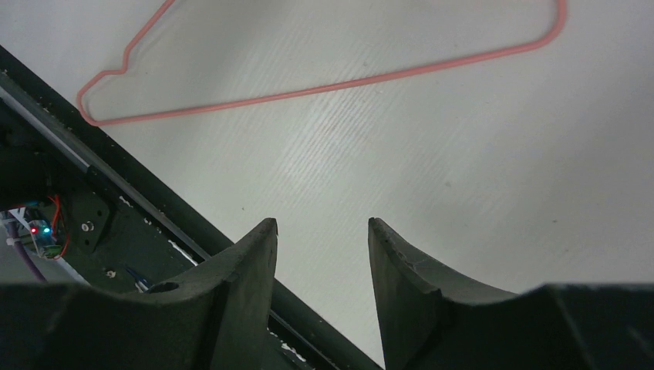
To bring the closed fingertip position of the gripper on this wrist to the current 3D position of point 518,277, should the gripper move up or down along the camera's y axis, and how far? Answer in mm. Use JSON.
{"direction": "down", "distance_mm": 46}

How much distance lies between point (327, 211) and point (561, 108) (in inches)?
6.66

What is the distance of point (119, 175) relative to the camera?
0.332m

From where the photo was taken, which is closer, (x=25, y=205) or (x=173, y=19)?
(x=173, y=19)

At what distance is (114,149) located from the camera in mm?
326

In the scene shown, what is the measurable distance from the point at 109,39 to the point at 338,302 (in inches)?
12.22

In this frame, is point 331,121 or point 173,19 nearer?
point 331,121

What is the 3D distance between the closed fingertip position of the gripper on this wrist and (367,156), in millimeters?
108

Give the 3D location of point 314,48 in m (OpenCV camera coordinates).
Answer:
(-0.008, -0.100, 0.243)

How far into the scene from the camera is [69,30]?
0.314 m

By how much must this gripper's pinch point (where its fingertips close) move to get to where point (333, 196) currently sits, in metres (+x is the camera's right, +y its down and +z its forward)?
(0.008, -0.008, 0.109)

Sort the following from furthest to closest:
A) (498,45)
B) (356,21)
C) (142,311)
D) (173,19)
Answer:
(173,19) → (356,21) → (498,45) → (142,311)

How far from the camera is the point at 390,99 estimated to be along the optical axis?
232 millimetres

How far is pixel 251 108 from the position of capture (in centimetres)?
26.7

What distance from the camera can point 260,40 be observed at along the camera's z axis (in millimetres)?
255

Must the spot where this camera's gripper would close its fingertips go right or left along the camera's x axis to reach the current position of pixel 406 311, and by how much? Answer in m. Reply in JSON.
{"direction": "right", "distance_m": 0.021}

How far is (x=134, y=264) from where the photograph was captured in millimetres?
334

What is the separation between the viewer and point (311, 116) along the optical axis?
25.3 centimetres

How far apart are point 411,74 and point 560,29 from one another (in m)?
0.087

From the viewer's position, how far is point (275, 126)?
264 millimetres

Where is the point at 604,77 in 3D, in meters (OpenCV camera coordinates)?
(0.162, -0.063, 0.192)

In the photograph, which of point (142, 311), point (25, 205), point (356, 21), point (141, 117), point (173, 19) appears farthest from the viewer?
point (25, 205)

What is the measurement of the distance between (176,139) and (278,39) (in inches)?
5.03

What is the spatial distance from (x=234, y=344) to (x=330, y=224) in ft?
0.610

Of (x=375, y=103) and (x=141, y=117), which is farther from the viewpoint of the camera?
(x=141, y=117)

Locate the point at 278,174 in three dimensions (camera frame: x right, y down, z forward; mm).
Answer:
(-38, -9, 271)

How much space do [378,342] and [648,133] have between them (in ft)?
0.742
